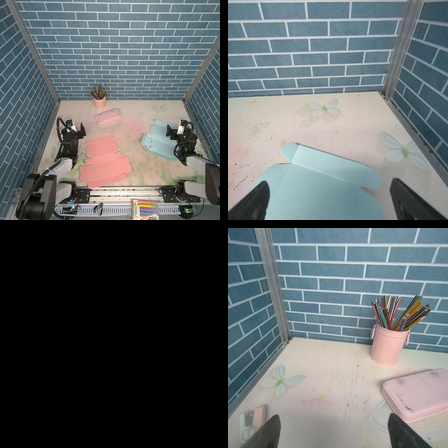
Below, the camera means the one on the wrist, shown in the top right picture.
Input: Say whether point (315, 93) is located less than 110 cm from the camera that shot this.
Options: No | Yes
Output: Yes
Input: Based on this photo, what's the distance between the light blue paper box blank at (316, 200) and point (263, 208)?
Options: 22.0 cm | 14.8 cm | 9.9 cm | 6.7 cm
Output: 14.8 cm
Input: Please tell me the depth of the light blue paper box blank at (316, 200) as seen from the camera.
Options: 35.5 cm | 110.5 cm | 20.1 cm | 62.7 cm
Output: 20.1 cm
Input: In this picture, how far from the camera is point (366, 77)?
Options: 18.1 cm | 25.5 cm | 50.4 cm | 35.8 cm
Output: 50.4 cm
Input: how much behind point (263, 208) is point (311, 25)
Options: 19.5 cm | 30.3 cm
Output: 30.3 cm
